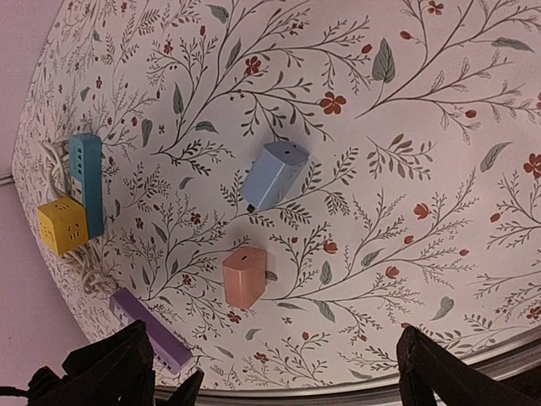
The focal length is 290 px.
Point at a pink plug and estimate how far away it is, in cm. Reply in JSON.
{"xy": [245, 266], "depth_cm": 23.8}
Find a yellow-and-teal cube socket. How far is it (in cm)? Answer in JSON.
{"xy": [85, 145], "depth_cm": 32.5}
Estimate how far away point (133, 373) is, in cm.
7.7
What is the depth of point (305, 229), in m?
0.24
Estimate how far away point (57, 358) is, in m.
0.57
